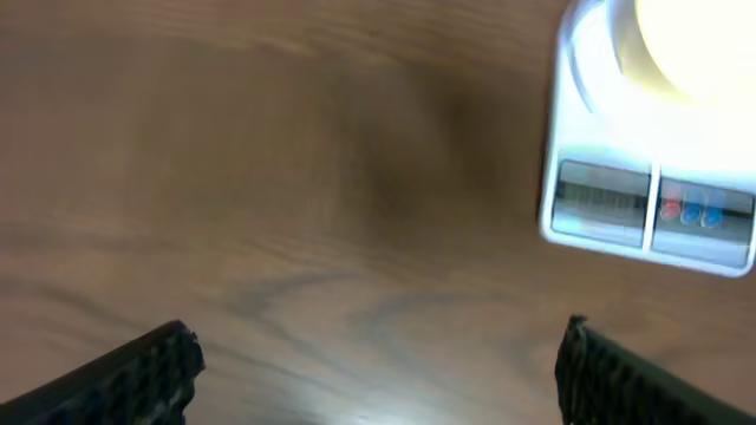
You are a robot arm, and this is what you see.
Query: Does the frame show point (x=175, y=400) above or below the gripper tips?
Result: below
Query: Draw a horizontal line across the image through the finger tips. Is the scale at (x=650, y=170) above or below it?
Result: above
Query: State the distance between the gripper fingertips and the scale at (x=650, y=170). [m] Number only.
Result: 0.279
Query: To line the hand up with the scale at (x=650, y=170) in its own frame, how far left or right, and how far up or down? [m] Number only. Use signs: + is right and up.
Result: [0.198, -0.023]
